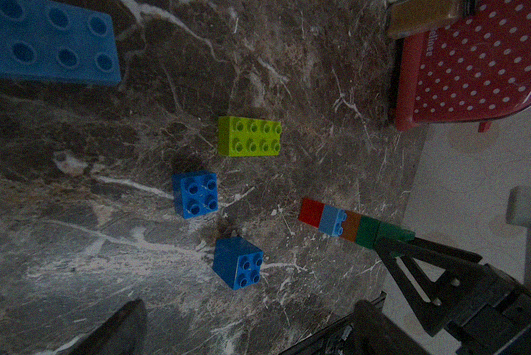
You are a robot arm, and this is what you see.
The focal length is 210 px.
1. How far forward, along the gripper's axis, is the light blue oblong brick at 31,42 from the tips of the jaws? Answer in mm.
about 57mm
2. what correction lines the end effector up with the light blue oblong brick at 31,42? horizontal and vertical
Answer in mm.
101mm left, 101mm up
